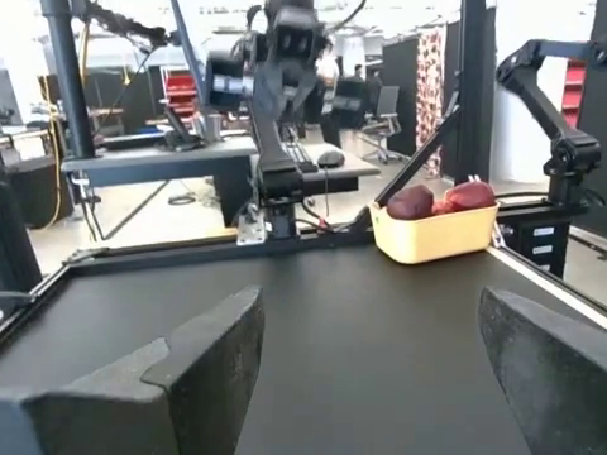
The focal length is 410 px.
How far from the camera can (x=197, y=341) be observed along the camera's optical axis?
0.07 m

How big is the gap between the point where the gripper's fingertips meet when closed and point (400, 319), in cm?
42.2

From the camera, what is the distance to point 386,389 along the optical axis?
0.39m

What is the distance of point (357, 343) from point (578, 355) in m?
0.42

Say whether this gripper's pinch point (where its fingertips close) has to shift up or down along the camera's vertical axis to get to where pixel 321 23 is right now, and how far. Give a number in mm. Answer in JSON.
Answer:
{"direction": "up", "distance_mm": 255}

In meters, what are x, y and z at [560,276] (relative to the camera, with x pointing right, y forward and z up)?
(0.568, 0.855, -0.108)

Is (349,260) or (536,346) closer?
(536,346)

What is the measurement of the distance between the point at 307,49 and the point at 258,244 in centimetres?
37.7

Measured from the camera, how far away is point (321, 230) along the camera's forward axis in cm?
77.7

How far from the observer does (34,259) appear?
1.51 m

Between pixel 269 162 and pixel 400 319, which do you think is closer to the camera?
pixel 400 319

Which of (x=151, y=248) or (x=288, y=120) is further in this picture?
(x=151, y=248)

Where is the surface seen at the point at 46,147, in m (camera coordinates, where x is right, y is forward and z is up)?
(-2.839, 4.756, 0.888)

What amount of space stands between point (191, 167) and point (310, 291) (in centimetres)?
59.8

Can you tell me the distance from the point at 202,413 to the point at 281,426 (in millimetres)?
322

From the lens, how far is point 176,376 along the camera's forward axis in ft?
0.21

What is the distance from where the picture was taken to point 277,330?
507 millimetres

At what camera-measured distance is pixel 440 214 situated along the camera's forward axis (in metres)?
0.65

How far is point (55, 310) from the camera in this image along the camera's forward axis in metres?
0.61

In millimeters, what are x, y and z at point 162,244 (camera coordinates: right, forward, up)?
(-266, 802, -33)

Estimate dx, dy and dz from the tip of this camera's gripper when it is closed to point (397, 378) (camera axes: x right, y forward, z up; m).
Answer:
(0.076, 0.294, -0.132)

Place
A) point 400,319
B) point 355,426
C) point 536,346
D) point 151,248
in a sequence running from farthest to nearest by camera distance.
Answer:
point 151,248 → point 400,319 → point 355,426 → point 536,346

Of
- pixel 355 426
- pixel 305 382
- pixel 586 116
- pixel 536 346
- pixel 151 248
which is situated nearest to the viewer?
pixel 536 346

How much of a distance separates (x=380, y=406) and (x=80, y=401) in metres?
0.37

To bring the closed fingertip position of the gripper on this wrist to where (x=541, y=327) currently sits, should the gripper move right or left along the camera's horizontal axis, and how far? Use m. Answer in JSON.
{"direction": "right", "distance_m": 0.026}

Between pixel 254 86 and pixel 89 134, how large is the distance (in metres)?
0.76

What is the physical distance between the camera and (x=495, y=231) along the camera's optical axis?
719 millimetres
